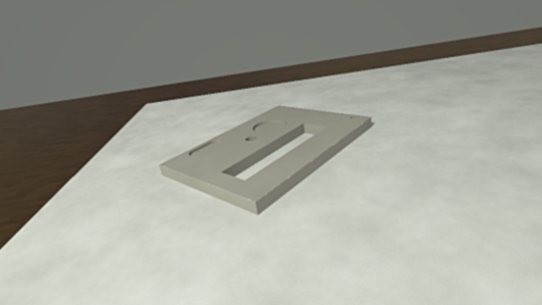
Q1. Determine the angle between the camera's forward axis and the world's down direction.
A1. 65°.

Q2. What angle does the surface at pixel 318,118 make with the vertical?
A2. 90°.

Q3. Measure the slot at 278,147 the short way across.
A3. 3.4 centimeters.

